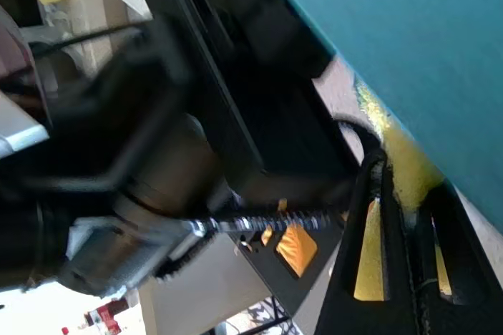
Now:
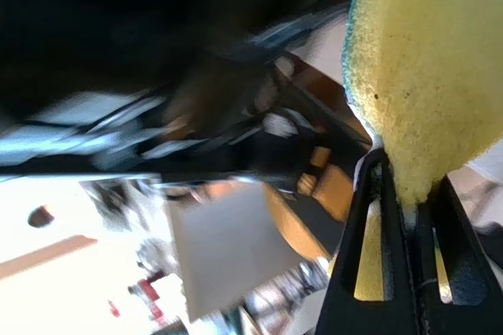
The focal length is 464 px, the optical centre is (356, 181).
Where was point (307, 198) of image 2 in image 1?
[267, 250]
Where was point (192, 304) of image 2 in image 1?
out of view
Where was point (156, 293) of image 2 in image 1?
[117, 326]
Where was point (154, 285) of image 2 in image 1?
[116, 318]
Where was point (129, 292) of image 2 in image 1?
[87, 322]
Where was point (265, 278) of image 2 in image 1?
[233, 309]
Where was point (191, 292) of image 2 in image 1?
[155, 323]
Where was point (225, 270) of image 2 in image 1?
[192, 300]
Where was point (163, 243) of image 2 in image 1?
hidden
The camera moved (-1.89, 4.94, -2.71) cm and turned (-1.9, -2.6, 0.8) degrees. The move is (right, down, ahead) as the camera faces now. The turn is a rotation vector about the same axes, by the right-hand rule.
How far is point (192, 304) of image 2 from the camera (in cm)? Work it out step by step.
Match in image 1: out of view, so can't triangulate
Depth ≈ 168.4 cm
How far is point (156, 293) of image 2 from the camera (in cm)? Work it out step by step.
Match in image 1: (117, 326)
Lens distortion: small
Without the rotation = (117, 326) rotated by (1.9, 2.6, -0.8) degrees = (147, 309)
Disparity in y = 309 − 293 = 16 px
Pixels from centre = 309 − 181 = 128 px
Depth = (focal length × move down − pixels from centre × move ahead) ÷ disparity = (464 × 4.94 − 128 × (-2.71)) ÷ 16 = (2292.16 − (-346.88)) ÷ 16 = 2639.04 ÷ 16 = 164.9 cm
